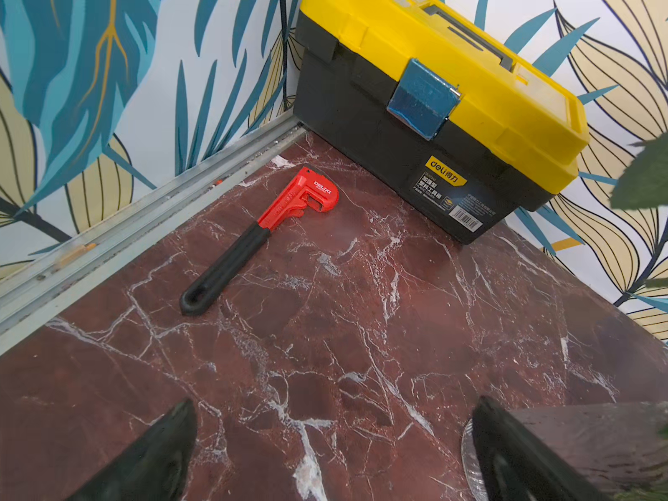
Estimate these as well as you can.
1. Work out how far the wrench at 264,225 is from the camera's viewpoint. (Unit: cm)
Somewhere near 30.2 cm.
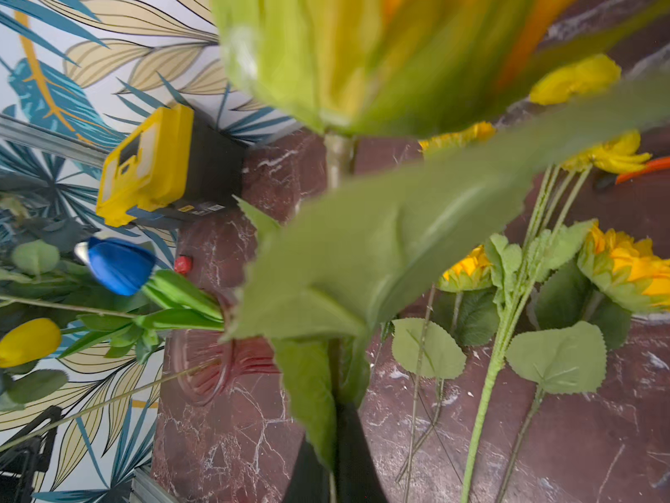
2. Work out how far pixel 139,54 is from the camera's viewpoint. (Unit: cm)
Somewhere near 45.3 cm.
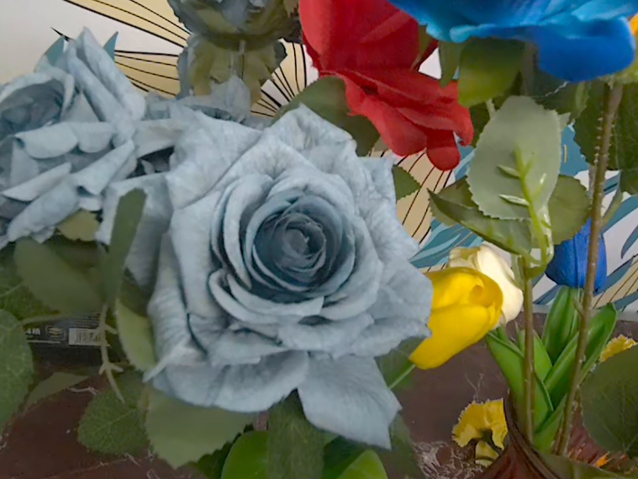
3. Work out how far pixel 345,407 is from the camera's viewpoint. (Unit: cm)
Somewhere near 15.8 cm.
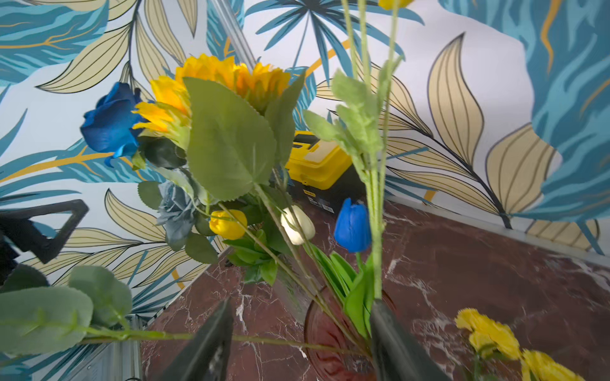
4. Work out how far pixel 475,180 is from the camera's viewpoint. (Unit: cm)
Somewhere near 43.5 cm.
